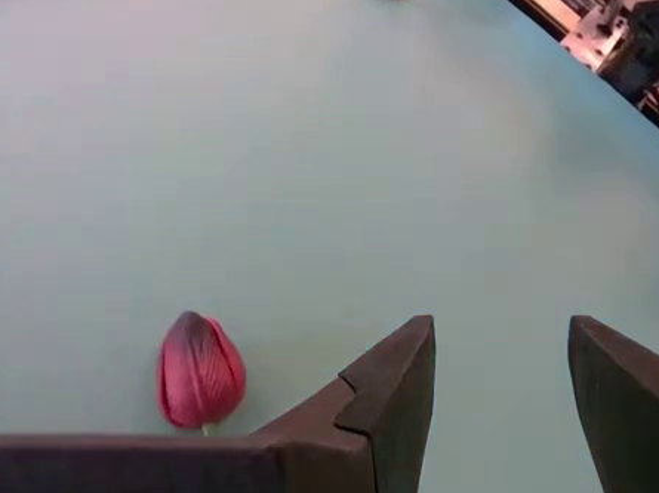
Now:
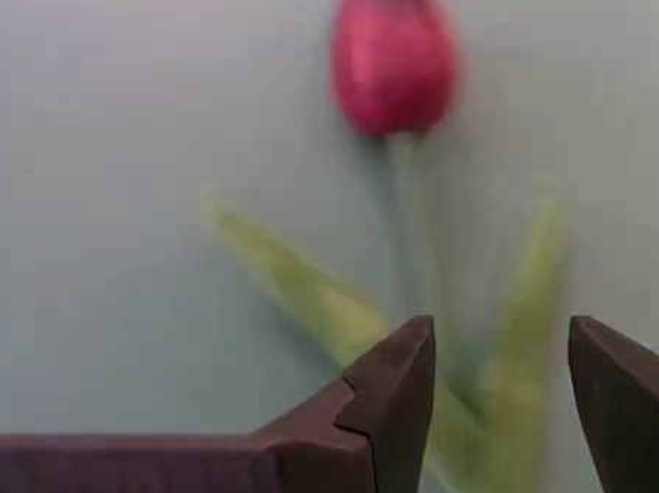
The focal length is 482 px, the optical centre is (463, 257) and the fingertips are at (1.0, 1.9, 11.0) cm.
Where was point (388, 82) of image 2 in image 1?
[192, 403]
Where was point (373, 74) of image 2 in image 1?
[183, 399]
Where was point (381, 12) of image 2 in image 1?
[185, 361]
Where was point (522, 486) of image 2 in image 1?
out of view
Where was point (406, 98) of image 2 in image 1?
[204, 410]
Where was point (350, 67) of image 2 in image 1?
[167, 396]
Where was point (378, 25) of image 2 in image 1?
[183, 371]
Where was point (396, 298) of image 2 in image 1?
out of view
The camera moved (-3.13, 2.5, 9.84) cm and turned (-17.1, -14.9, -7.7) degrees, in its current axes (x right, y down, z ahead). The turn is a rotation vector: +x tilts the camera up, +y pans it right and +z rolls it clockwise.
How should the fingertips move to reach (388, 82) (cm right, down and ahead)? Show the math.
In image 1: (192, 403)
Lens distortion: small
Corrected for the turn = (192, 403) rotated by (17.1, 14.9, 7.7) degrees = (339, 223)
Shift in y = 223 - 82 = 141 px
Pixels from centre = 223 - 257 = -34 px
Depth = (focal length × move down - pixels from centre × move ahead) / shift = (482 × 2.5 - (-34) × 9.84) / 141 = (1205 - (-334.56)) / 141 = 1539.56 / 141 = 10.9 cm
Right of the camera = (x - centre x) × depth / focal length = (388 - 463) × 10.9 / 482 = -1.7 cm
Down from the camera = (y - centre y) × depth / focal length = (82 - 257) × 10.9 / 482 = -4.0 cm
Offset = (right, down, depth) - fingertips = (-1.7, -4.0, 10.9) - (1.0, 1.9, 11.0) = (-2.7, -5.9, -0.1) cm
If I closed now, would that point be between the fingertips? no
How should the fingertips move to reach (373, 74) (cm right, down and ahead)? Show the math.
In image 1: (183, 399)
Lens distortion: small
Corrected for the turn = (183, 399) rotated by (17.1, 14.9, 7.7) degrees = (332, 219)
Shift in y = 219 - 74 = 145 px
Pixels from centre = 219 - 257 = -38 px
Depth = (focal length × move down - pixels from centre × move ahead) / shift = (482 × 2.5 - (-38) × 9.84) / 145 = (1205 - (-373.92)) / 145 = 1578.92 / 145 = 10.9 cm
Right of the camera = (x - centre x) × depth / focal length = (373 - 463) × 10.9 / 482 = -2.0 cm
Down from the camera = (y - centre y) × depth / focal length = (74 - 257) × 10.9 / 482 = -4.1 cm
Offset = (right, down, depth) - fingertips = (-2.0, -4.1, 10.9) - (1.0, 1.9, 11.0) = (-3.0, -6.0, -0.1) cm
If I closed now, would that point be between the fingertips? no
